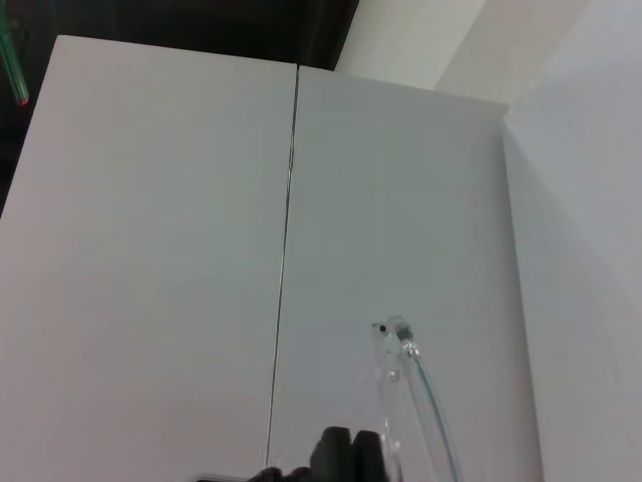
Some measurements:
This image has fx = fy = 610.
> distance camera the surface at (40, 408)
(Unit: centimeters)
71.6
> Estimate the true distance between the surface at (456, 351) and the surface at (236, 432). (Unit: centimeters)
33.1
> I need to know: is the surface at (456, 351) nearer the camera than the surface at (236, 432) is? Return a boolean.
False
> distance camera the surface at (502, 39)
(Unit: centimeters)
133.7
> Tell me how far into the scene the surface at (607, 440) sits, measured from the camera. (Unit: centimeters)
70.5
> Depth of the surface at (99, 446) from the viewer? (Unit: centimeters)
71.1
